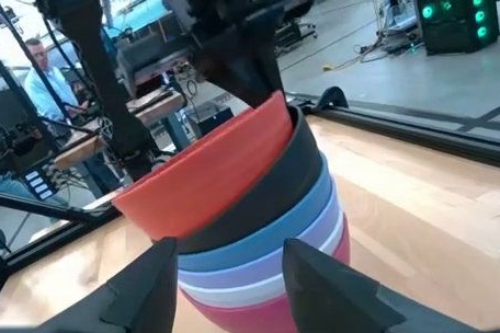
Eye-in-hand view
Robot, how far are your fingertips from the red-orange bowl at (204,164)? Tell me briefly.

approx 3.9 inches

